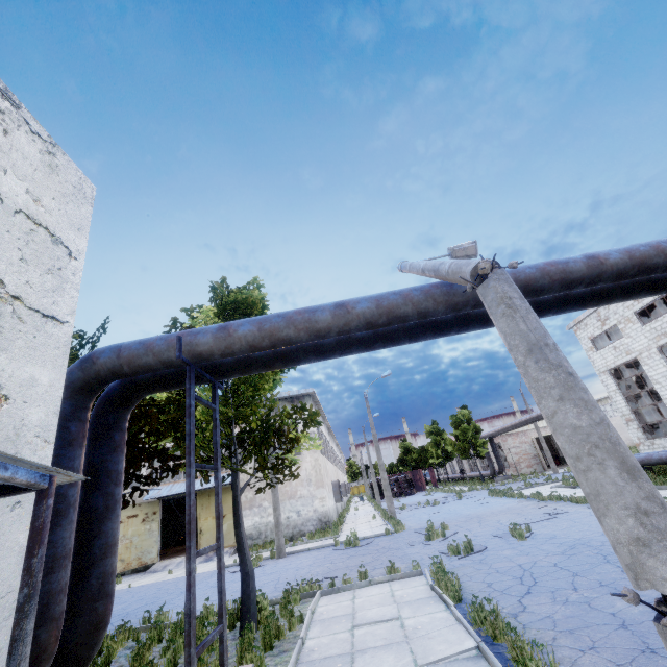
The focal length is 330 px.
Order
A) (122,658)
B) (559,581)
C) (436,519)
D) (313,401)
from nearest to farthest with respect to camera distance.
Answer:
(559,581) → (122,658) → (436,519) → (313,401)

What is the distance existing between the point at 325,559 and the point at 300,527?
950 cm

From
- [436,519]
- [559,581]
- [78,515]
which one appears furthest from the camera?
[436,519]

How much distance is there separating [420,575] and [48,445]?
980cm

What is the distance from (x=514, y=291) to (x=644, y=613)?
19.4 ft

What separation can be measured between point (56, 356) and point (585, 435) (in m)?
5.82

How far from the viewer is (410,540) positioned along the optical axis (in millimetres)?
14953

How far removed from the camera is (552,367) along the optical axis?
3.10 m

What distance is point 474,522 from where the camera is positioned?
16094 millimetres

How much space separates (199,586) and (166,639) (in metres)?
7.37

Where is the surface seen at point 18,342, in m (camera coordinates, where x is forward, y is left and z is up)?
(3.76, 3.56, -0.10)

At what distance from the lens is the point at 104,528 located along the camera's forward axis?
512cm

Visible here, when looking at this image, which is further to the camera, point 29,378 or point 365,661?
point 365,661

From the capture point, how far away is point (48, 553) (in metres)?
4.16

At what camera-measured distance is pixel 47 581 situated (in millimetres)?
4059

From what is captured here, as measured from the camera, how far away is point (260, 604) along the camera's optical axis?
350 inches

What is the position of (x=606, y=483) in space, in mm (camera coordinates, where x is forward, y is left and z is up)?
(2566, -2097, -1151)

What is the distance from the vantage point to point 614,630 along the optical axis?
498 cm

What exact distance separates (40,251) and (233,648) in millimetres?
8402

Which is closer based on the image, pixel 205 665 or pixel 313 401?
pixel 205 665

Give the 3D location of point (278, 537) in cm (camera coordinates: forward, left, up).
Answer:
(1734, 285, -1060)

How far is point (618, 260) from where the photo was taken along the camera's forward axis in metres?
5.27

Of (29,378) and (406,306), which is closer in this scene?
(29,378)
